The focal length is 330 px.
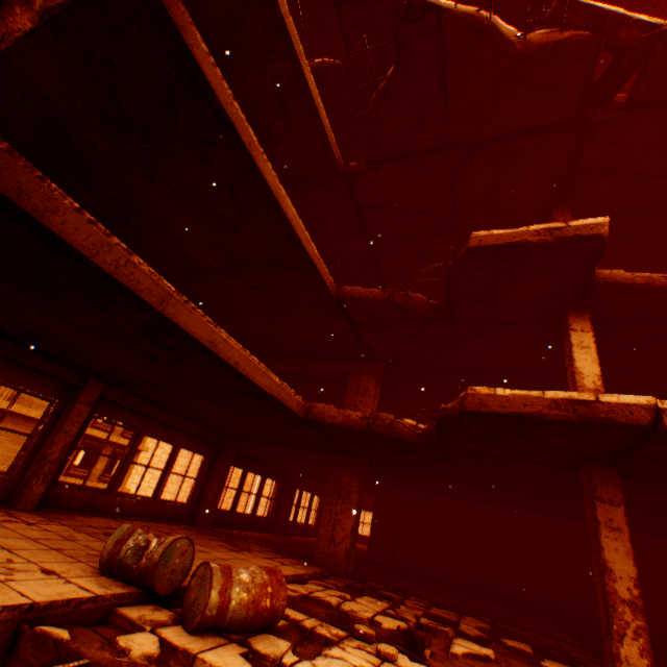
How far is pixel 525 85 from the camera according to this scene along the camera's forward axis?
619 cm

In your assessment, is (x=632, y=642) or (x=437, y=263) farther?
(x=437, y=263)

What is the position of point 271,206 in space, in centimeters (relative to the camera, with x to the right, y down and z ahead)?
(-112, -229, 603)

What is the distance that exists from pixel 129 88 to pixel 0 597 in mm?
5901

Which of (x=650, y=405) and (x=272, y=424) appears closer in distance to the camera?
(x=650, y=405)

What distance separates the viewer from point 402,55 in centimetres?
620

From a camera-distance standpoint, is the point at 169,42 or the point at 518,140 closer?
the point at 169,42

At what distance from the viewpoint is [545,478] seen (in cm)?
681

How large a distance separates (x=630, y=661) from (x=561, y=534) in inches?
315

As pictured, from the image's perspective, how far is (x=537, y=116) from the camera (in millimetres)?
6574

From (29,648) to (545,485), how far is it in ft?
28.4

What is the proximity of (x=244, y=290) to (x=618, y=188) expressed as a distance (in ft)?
29.4

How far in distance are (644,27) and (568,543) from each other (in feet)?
42.8

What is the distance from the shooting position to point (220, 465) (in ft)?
35.6

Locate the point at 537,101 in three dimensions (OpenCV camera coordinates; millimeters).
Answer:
(3907, -4446, 6395)

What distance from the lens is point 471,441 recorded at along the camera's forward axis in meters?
5.76

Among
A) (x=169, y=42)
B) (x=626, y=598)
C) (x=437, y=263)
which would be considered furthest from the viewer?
(x=437, y=263)

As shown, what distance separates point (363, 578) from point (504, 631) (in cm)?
307

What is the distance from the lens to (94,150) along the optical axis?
577 cm

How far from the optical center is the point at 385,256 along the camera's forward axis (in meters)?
10.8

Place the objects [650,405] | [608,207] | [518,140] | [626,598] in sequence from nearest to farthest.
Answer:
[650,405], [626,598], [518,140], [608,207]

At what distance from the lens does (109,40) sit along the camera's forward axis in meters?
4.21

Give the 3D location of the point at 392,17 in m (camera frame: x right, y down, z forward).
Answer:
(1.37, -7.37, 7.77)
